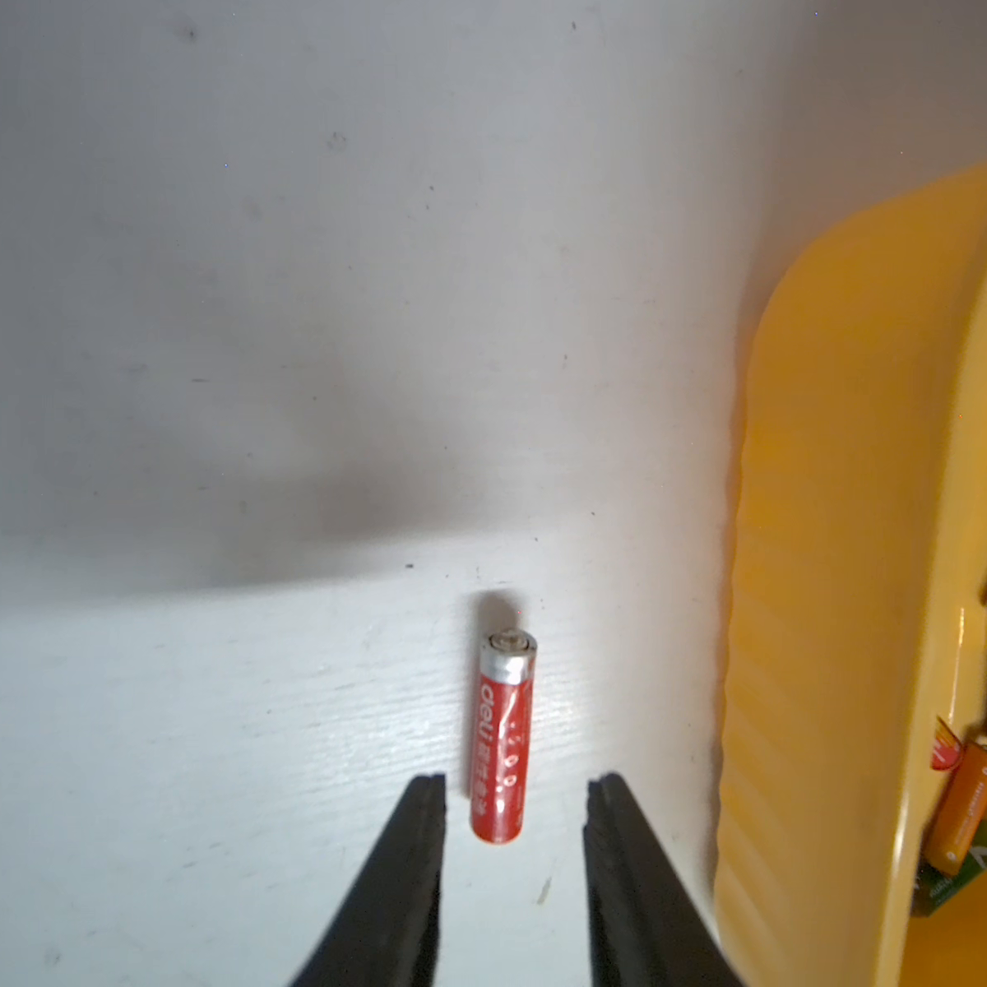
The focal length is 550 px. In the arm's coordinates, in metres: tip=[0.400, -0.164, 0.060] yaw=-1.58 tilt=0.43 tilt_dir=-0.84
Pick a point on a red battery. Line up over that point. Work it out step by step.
Red battery: pixel (502, 741)
Spot straight below the gripper: (470, 685)
Offset right in the image ≈ 0.007 m
Offset up in the image ≈ -0.012 m
Image right, in the arm's axes = (cos(yaw), sin(yaw)) = (cos(-1.58), sin(-1.58)) = (-0.009, -1.000)
Image up, in the arm's axes = (-sin(yaw), cos(yaw)) = (1.000, -0.009)
Move = offset right × image right + offset up × image up = 0.007 × (-0.009, -1.000) + (-0.012) × (1.000, -0.009) = (-0.012, -0.007) m
Goal = tip + move = (0.400, -0.164) + (-0.012, -0.007) = (0.388, -0.171) m
Distance to move = √((-0.012)² + (-0.007)²) = 0.014 m
Lined up already (within 0.02 m)? 0.014 < 0.02, so yes
